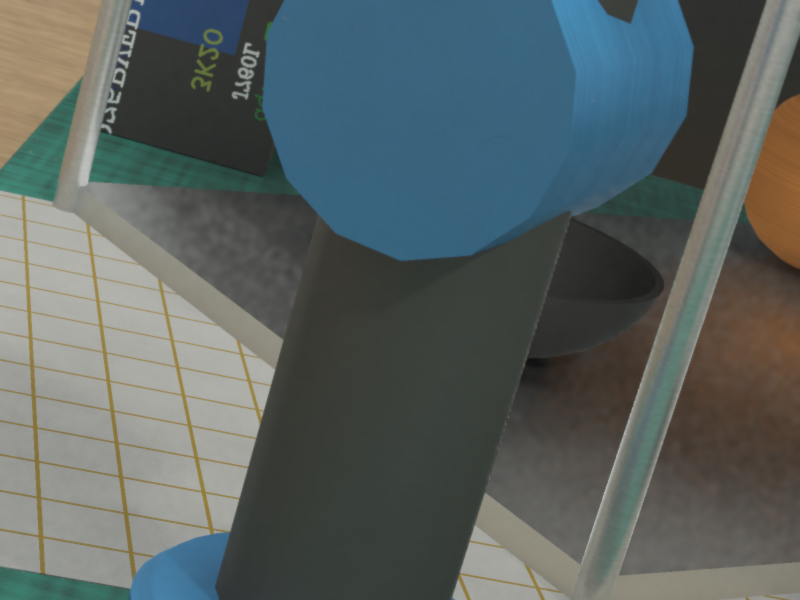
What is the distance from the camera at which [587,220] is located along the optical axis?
94.1 cm

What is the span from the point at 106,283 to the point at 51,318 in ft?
0.151

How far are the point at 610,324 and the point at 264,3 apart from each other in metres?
0.232

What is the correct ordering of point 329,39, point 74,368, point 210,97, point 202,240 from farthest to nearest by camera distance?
point 210,97
point 202,240
point 74,368
point 329,39

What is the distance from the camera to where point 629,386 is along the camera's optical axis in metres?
0.752

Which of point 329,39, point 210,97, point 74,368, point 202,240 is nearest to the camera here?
point 329,39

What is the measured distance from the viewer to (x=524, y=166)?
0.404 meters

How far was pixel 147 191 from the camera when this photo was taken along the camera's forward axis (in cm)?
80.9

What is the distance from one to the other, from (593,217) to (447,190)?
0.542 m

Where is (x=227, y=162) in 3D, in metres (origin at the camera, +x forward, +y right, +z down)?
(0.904, -0.067, -0.053)

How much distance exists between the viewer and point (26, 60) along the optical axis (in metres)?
3.799

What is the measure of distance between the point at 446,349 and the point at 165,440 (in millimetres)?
211

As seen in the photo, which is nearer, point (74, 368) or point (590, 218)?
point (74, 368)

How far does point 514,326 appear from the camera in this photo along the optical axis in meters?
0.439

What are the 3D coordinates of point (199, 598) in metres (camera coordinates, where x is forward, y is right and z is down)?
(0.465, -0.040, 0.060)

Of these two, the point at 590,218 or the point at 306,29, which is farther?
the point at 590,218

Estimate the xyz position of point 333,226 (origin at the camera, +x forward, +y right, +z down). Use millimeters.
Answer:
(421, -12, -13)

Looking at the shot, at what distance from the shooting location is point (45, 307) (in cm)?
70.1

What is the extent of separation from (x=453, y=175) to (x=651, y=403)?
18.1 cm

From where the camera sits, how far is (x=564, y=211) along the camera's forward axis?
434 millimetres

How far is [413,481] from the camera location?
1.446ft

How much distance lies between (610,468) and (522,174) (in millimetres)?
282
